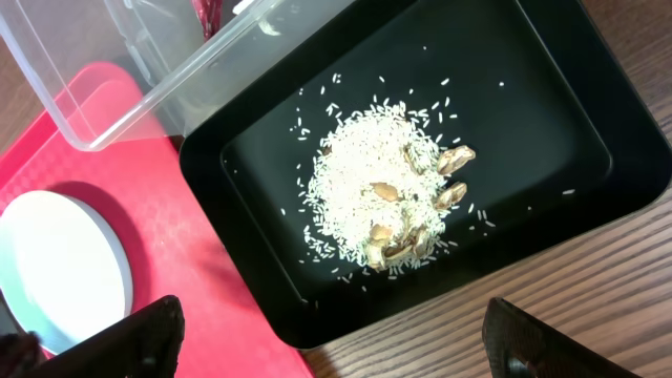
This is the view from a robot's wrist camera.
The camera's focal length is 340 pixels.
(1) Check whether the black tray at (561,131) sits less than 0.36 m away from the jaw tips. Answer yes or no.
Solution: Yes.
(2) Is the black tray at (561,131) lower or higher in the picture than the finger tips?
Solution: Higher.
